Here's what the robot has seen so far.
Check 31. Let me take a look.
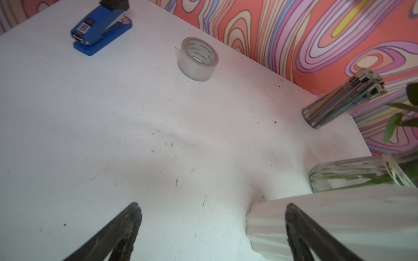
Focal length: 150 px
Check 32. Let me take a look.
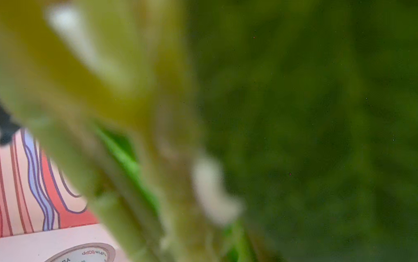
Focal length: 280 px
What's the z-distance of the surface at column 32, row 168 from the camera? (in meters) approx. 0.61 metres
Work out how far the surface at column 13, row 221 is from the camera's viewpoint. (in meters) approx. 0.63 metres
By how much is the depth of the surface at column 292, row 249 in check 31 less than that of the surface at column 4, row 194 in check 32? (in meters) 0.53 metres
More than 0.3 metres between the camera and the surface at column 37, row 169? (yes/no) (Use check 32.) yes
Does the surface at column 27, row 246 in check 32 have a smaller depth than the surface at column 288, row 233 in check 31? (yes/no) no
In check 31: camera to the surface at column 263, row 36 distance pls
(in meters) approx. 0.52 metres
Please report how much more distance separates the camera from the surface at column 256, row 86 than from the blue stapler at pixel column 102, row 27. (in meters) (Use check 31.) approx. 0.19 metres
